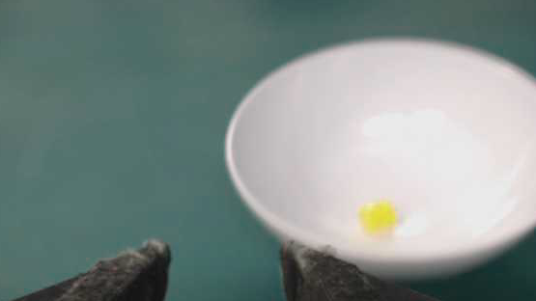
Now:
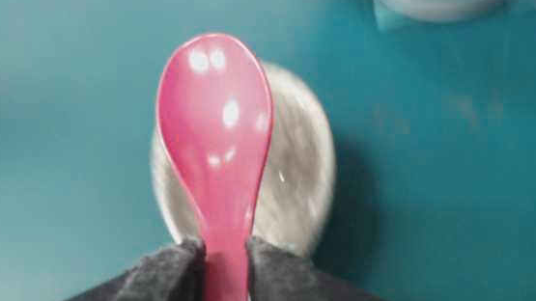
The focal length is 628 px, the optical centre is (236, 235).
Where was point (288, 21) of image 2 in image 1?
[252, 264]
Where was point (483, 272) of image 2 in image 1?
out of view
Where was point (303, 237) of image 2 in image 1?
out of view
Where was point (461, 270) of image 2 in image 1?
out of view
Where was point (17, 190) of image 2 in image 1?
out of view
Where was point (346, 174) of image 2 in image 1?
out of view
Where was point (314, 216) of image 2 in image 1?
out of view
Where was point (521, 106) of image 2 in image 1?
out of view
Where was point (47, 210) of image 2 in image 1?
out of view
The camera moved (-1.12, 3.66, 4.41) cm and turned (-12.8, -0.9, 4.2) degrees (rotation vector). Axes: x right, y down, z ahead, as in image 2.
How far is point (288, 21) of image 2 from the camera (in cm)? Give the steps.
Match in image 1: (252, 264)
Lens distortion: small
Without the rotation = (252, 264) rotated by (12.8, 0.9, -4.2) degrees = (259, 121)
Shift in y = 121 - 21 = 100 px
Pixels from centre = 121 - 235 = -114 px
Depth = (focal length * move down - pixels from centre * move ahead) / shift = (628 * 3.66 - (-114) * 4.41) / 100 = (2298.48 - (-502.74)) / 100 = 2801.22 / 100 = 28.0 cm
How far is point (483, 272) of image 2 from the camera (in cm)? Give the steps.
Match in image 1: out of view, so can't triangulate
Depth by eye ≈ 21.4 cm
